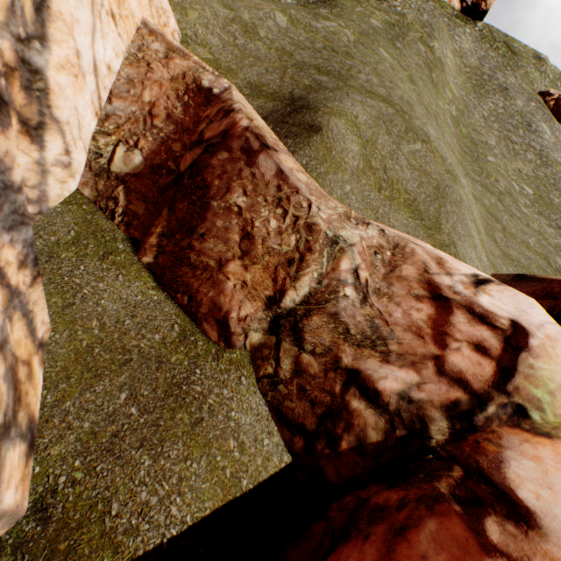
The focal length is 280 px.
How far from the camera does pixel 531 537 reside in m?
2.46

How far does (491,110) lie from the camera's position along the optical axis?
29609mm

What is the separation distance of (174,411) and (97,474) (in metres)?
1.08

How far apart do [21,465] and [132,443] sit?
3.81ft

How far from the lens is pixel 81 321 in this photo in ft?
15.4

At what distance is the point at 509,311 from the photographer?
4848mm

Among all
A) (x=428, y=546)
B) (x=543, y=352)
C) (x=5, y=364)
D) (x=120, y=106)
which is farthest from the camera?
(x=120, y=106)

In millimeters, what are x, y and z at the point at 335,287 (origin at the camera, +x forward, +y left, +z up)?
(4988, -974, -117)

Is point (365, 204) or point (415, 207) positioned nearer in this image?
point (365, 204)

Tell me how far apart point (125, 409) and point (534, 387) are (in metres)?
5.96

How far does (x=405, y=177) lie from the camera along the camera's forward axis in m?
9.33

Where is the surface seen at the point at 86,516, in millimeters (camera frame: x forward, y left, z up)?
(3211, 2223, -2704)

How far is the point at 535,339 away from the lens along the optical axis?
4.48 metres

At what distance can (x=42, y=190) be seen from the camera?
219 inches

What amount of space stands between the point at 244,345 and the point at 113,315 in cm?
234

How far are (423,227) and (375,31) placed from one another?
19.5 m

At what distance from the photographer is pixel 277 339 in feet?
15.7

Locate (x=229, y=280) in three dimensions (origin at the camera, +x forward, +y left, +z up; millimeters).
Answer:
(4977, 910, -8)

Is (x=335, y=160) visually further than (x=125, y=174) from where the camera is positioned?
Yes

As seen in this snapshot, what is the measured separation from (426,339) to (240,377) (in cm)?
305

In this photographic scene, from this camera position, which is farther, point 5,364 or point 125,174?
point 125,174

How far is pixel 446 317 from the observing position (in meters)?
4.72

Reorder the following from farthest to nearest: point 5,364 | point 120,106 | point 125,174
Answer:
point 120,106, point 125,174, point 5,364
